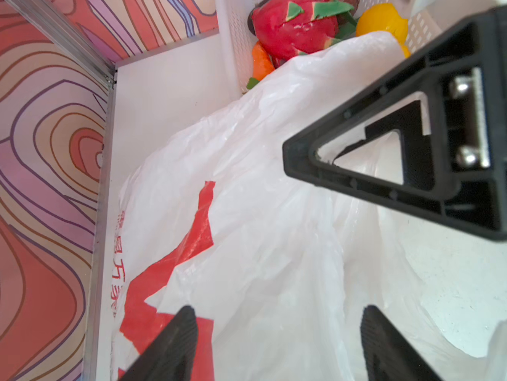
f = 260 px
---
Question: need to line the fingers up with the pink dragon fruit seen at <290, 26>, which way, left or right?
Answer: Right.

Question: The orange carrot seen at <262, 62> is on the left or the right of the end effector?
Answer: Left.

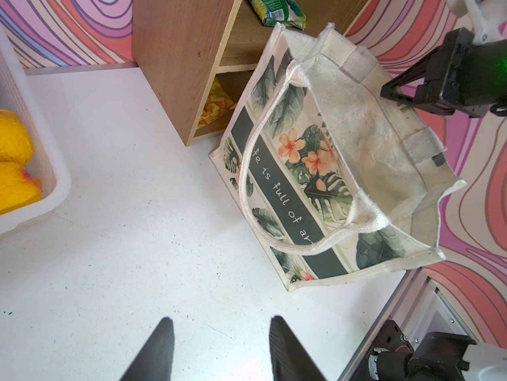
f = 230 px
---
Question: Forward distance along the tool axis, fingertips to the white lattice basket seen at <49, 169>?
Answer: Roughly 7.9 inches.

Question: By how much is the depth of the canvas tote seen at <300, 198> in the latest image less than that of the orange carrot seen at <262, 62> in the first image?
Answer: 2.7 inches.

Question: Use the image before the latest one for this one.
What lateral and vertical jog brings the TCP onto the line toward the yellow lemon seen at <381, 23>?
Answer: Right 5.2 inches, then up 4.1 inches.

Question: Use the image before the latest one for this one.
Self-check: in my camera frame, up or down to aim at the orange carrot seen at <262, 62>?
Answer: Up.

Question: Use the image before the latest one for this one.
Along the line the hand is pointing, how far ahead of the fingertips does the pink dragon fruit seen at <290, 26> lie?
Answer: Roughly 13.6 inches.

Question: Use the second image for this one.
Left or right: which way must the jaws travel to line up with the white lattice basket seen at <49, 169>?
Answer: Left.

